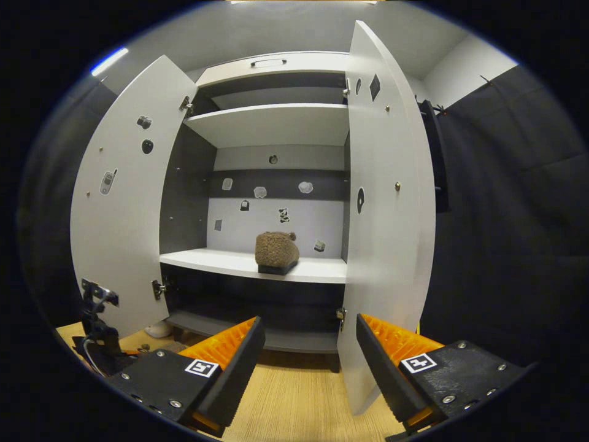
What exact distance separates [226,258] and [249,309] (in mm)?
196

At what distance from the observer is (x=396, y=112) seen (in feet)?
0.416

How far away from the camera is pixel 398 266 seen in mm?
130

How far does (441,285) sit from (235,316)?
80.0 cm

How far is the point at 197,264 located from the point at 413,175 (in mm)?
423

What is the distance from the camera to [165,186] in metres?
0.407

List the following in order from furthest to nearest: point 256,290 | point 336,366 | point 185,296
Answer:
point 256,290, point 185,296, point 336,366

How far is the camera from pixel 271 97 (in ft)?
1.699

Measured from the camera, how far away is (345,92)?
0.362 m

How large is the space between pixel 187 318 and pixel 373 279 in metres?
0.491

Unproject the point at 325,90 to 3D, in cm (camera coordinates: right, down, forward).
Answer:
(8.7, -45.5, 46.6)

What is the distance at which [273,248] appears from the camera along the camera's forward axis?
0.343 metres

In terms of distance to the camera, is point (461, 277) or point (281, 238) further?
point (461, 277)

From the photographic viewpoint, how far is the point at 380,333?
104 mm

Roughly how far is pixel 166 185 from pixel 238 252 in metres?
0.375

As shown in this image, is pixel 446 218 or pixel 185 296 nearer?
pixel 185 296

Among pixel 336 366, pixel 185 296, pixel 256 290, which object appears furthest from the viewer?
pixel 256 290

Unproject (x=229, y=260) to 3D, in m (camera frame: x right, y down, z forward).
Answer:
(-0.169, 0.114, 0.473)

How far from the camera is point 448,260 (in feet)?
2.011

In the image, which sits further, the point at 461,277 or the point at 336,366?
the point at 461,277

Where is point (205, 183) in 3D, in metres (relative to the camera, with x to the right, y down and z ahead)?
(-0.307, -0.145, 0.610)

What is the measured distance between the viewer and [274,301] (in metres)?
0.609

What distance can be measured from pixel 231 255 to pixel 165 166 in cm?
35.4
